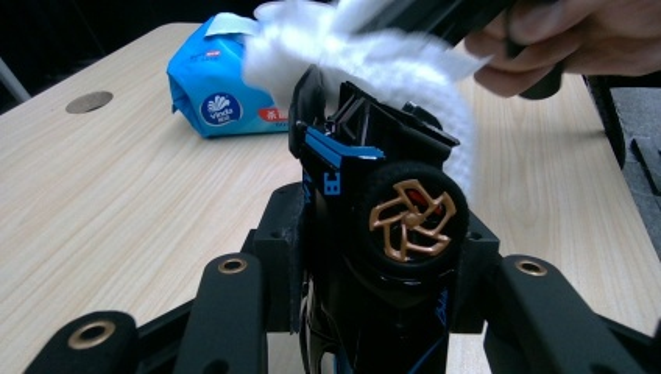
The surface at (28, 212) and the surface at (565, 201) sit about 39.4 centimeters from each other.
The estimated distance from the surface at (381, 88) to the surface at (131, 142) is 31.0 centimeters.
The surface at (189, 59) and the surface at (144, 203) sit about 12.0 centimeters from each other.
